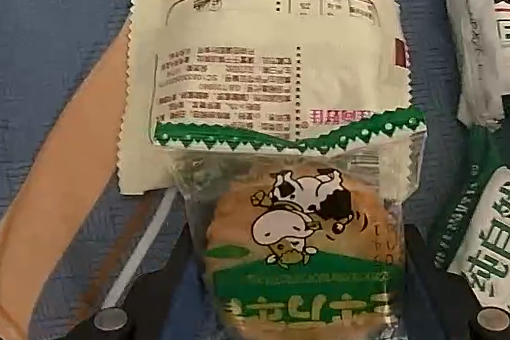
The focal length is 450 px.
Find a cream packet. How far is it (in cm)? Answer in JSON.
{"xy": [292, 66], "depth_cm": 12.0}
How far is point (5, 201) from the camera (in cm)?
11.8
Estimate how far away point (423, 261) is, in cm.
9.8
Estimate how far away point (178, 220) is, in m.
0.124
